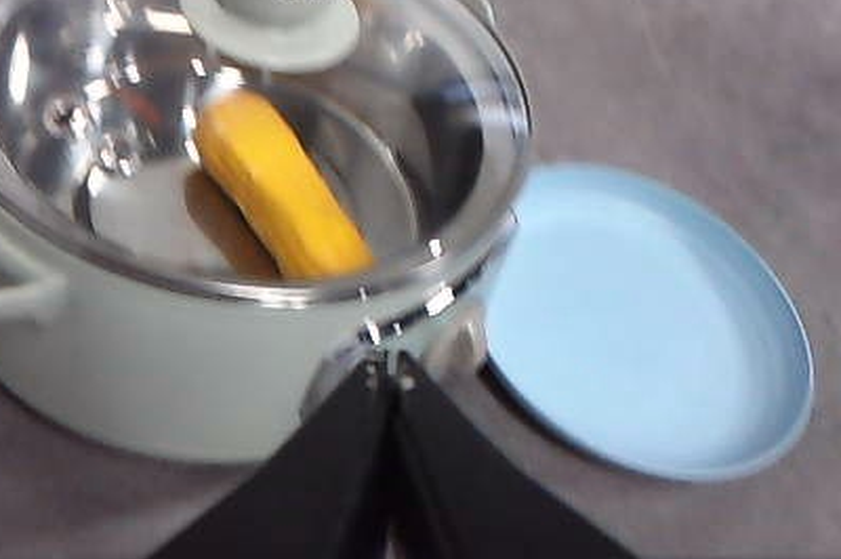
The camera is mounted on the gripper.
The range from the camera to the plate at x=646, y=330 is 52.3 centimetres.
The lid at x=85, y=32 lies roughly 33.8 centimetres from the fingertips.
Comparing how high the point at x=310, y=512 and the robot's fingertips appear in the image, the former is lower.
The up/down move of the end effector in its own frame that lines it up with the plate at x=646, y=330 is 18.4 centimetres down.
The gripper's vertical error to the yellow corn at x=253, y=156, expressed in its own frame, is 6.6 centimetres down.
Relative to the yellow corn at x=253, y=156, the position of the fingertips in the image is lower.
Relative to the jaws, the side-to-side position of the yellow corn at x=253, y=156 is 6.1 centimetres to the left.
